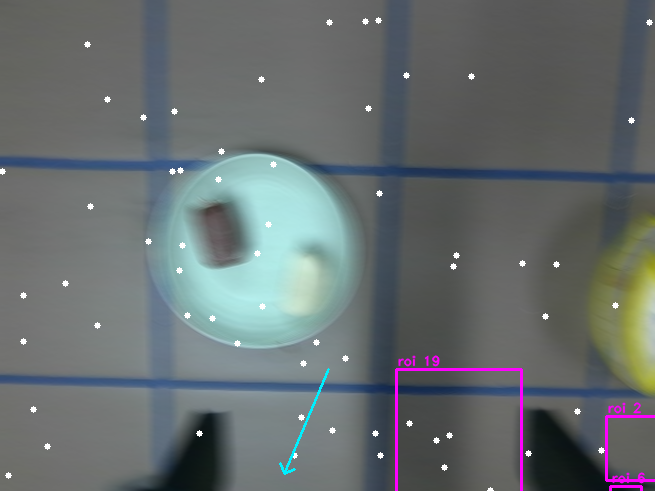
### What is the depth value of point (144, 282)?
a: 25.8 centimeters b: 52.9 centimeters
b

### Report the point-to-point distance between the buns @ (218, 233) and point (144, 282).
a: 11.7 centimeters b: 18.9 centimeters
a

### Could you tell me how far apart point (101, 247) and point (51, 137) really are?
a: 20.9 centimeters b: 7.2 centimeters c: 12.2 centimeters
c

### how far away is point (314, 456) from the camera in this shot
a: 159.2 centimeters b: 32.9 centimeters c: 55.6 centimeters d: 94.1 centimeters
c

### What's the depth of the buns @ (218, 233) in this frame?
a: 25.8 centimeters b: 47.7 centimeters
b

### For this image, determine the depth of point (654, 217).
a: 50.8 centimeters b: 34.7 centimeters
a

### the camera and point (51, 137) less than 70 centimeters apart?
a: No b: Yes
b

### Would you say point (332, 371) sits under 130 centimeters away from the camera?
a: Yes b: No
a

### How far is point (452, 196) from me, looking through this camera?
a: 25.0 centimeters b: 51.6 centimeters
b

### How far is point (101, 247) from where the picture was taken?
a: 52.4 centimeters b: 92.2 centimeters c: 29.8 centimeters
a

